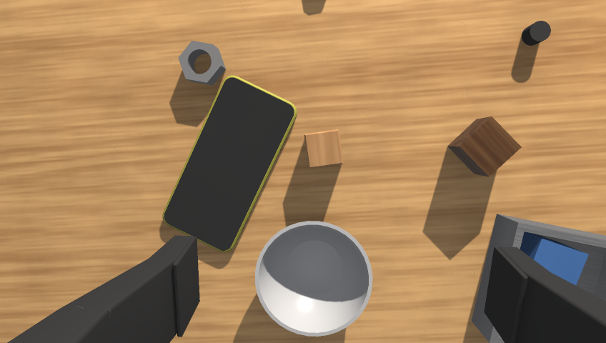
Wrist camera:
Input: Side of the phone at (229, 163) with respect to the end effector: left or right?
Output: left
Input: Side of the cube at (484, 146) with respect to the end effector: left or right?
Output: right
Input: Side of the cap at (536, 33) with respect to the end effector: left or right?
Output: right
